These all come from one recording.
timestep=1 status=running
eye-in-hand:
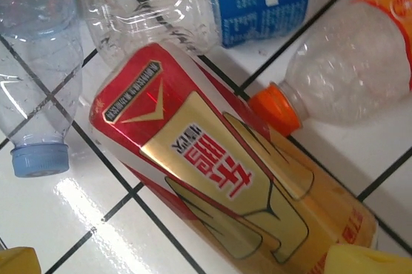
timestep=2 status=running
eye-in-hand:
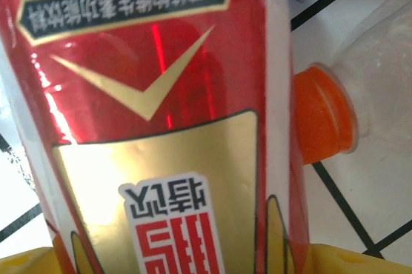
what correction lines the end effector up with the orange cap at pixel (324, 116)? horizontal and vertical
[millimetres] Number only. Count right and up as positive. +43, +43
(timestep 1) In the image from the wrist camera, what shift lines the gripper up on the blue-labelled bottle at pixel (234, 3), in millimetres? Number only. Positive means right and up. +27, +75
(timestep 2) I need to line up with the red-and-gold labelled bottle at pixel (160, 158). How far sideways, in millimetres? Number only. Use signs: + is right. -5
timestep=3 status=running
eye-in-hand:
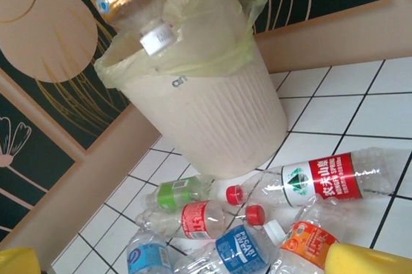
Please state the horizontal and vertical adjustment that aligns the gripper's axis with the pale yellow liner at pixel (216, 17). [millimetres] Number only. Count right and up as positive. +51, +63
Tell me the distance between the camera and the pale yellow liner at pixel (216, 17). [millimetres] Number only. 379
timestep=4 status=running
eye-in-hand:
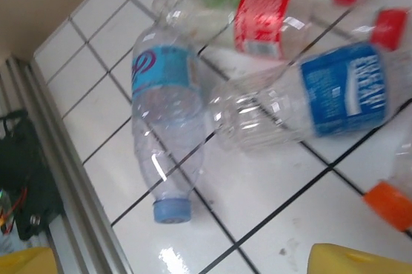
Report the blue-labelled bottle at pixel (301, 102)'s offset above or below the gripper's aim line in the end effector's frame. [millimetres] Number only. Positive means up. +12
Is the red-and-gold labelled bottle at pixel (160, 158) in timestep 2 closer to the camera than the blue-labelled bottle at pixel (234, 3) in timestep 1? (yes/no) Yes
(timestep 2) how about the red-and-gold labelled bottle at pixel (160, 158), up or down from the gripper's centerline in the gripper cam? up
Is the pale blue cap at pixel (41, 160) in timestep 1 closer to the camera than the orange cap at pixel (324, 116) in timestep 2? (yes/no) No
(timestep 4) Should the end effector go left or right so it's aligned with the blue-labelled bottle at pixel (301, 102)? right
